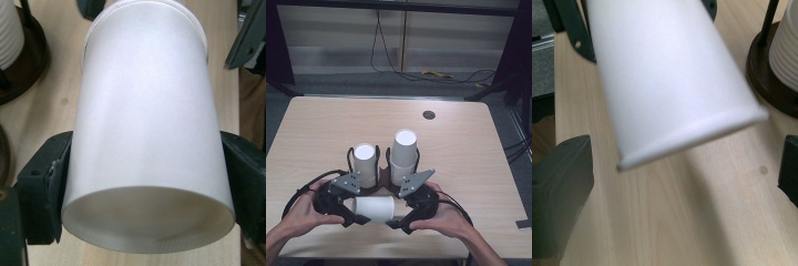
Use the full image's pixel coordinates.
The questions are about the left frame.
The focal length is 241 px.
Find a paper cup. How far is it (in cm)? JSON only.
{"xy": [146, 128], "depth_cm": 6.6}
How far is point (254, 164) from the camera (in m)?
0.068
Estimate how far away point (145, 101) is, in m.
0.070
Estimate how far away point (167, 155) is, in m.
0.062
